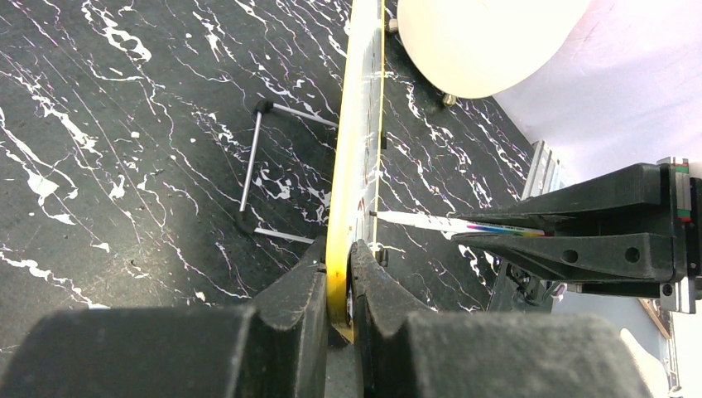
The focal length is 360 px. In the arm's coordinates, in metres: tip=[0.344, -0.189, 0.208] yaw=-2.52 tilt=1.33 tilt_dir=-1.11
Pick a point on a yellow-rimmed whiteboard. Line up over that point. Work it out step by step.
Yellow-rimmed whiteboard: at (357, 163)
Going straight down, the gripper lands at: (210, 300)
Gap right in the picture ≈ -0.010 m (measured in the arm's xy plane; from this camera angle, the point appears right of the landing spot)
Gap up in the picture ≈ 0.022 m
Picture right, in the arm's axes = (cos(yaw), sin(yaw)) = (cos(-2.52), sin(-2.52)) = (-0.813, -0.582)
Picture up, in the arm's axes = (-sin(yaw), cos(yaw)) = (0.582, -0.813)
Move = gap right × picture right + gap up × picture up = -0.010 × (-0.813, -0.582) + 0.022 × (0.582, -0.813) = (0.021, -0.012) m
New position = tip + move = (0.344, -0.189) + (0.021, -0.012) = (0.365, -0.201) m
Length of the move = √(0.021² + (-0.012)²) = 0.024 m
Lined up to begin with (within 0.02 m)? 0.024 ≥ 0.02, so no
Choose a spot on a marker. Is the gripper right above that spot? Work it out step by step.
Marker: at (457, 225)
Going straight down, the gripper lands at: (210, 300)
Gap right in the picture ≈ 0.123 m
Gap up in the picture ≈ 0.043 m
Picture right, in the arm's axes = (cos(yaw), sin(yaw)) = (cos(-2.52), sin(-2.52)) = (-0.813, -0.582)
Picture up, in the arm's axes = (-sin(yaw), cos(yaw)) = (0.582, -0.813)
Move = gap right × picture right + gap up × picture up = 0.123 × (-0.813, -0.582) + 0.043 × (0.582, -0.813) = (-0.075, -0.107) m
New position = tip + move = (0.344, -0.189) + (-0.075, -0.107) = (0.269, -0.296) m
Length of the move = √((-0.075)² + (-0.107)²) = 0.131 m
Lined up (within 0.02 m)? 0.131 ≥ 0.02, so no
